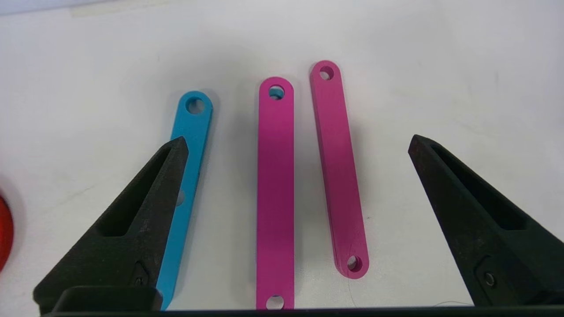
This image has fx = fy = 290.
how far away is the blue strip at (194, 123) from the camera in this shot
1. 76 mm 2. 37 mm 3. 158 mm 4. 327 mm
3
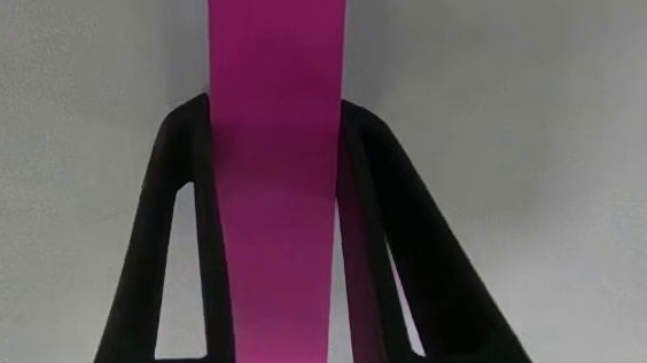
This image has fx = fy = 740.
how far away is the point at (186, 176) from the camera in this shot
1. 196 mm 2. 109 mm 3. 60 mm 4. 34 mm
2
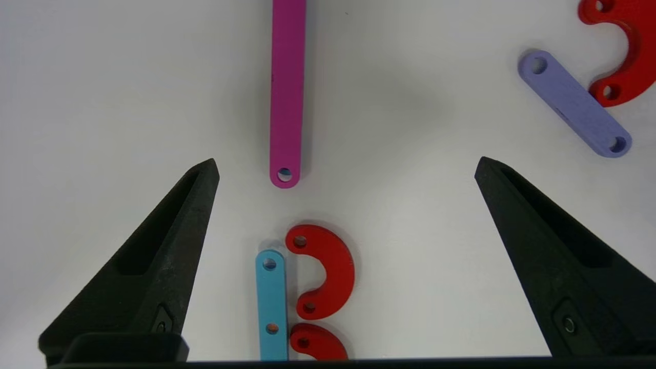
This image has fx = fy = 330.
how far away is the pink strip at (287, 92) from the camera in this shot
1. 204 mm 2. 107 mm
1
